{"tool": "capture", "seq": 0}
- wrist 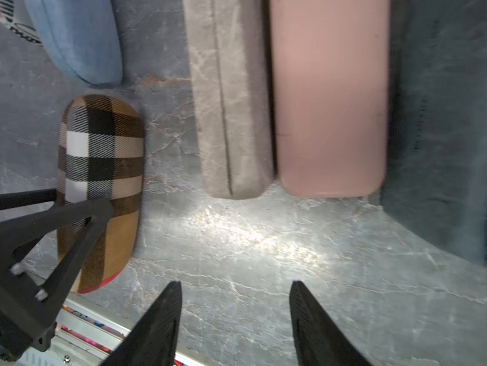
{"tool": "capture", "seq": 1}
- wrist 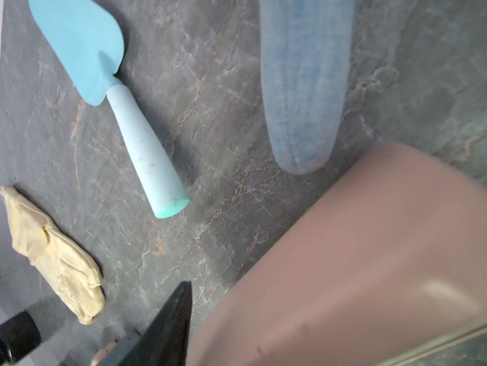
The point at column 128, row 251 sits 0.22 metres from the camera.
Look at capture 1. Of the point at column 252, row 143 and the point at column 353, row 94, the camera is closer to the point at column 353, row 94.
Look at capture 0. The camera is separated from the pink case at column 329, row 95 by 0.13 metres.
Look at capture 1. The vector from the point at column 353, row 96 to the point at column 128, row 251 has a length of 0.24 metres.
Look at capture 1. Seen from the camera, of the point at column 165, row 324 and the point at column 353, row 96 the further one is the point at column 353, row 96.
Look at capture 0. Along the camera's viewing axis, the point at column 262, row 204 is 0.18 metres out.
